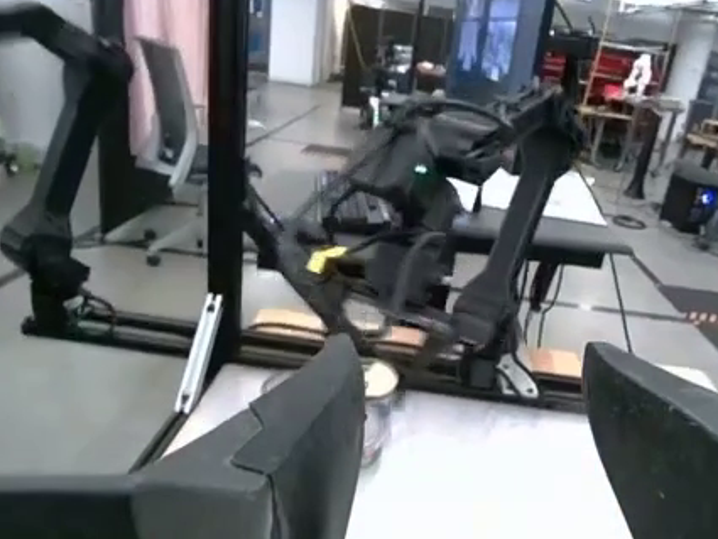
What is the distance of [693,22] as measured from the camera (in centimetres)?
477.4

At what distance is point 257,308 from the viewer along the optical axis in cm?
95.0

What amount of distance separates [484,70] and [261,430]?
3.941 feet

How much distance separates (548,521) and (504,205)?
0.744 meters

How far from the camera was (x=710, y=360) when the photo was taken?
2.697 metres

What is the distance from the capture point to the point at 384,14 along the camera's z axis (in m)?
5.034

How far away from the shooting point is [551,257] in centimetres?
109.1

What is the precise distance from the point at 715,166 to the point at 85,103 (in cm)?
570.5

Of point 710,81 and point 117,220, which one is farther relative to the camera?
point 710,81

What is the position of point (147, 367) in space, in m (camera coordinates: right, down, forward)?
(-0.785, 0.369, 2.157)

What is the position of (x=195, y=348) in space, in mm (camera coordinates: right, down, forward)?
(-208, 102, 732)

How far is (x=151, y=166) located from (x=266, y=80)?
114.97 inches

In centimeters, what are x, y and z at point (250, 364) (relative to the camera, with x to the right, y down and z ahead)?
(-15.1, 13.5, 80.2)

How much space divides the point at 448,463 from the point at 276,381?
0.802 ft

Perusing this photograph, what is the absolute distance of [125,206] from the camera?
11.031 feet

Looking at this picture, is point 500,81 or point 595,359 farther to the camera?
point 500,81

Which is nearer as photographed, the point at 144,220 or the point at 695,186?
the point at 144,220

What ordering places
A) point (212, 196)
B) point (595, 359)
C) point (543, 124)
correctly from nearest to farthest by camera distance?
point (595, 359), point (543, 124), point (212, 196)

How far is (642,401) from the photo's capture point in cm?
7.5

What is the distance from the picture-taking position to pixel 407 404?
2.458ft

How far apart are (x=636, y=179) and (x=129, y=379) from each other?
5.115 m

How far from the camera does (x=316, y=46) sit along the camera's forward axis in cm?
539.5

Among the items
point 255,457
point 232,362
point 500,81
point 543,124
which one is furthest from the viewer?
point 500,81
